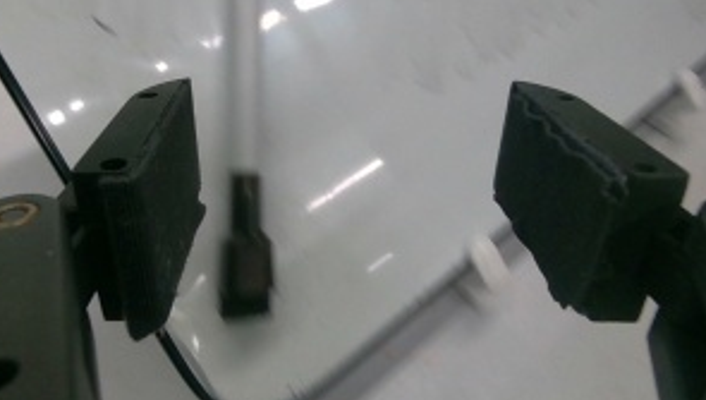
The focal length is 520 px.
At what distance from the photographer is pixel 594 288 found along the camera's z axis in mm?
88

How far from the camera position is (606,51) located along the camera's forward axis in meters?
0.260

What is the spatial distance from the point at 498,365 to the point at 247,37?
16.5 cm

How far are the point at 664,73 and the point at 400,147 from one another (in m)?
0.176

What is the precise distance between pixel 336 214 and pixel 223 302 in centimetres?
4.9

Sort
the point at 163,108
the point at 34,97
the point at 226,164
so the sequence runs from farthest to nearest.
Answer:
the point at 226,164, the point at 34,97, the point at 163,108

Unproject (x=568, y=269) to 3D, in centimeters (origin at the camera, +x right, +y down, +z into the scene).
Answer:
(3.7, 1.2, 9.3)

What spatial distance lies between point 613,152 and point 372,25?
0.419 ft

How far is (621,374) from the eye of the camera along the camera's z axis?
0.227m

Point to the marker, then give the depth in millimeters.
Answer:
[245,132], 168 millimeters

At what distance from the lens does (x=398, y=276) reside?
198mm

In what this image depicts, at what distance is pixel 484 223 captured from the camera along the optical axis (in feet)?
0.719

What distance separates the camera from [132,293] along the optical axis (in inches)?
3.21

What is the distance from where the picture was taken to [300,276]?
0.585 feet

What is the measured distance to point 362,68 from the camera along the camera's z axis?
19.1cm

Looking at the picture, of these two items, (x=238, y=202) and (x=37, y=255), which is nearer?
(x=37, y=255)

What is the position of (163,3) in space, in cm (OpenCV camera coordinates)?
(-5.9, -6.1, 15.5)

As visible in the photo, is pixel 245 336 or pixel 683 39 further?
pixel 683 39
